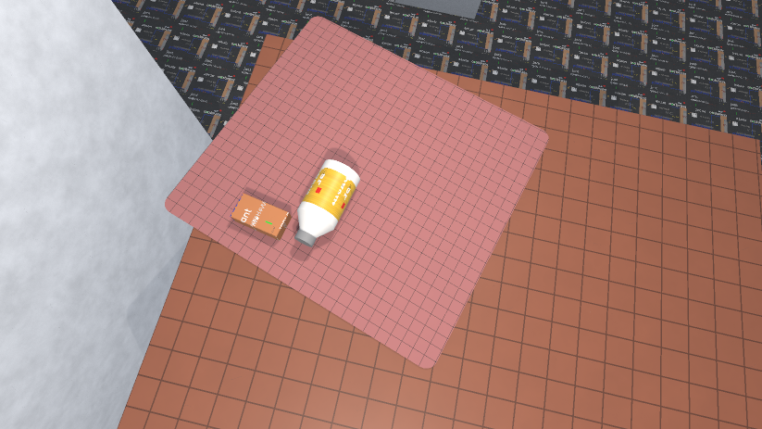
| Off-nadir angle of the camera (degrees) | 18 |
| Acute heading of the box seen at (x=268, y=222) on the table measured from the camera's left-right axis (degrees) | 23 |
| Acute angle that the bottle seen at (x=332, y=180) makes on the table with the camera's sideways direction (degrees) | 65 |
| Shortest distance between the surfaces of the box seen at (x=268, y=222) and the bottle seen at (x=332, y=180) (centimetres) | 1.4 |
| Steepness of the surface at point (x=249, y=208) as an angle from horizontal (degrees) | 0 |
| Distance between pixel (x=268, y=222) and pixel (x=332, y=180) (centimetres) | 11.8 |
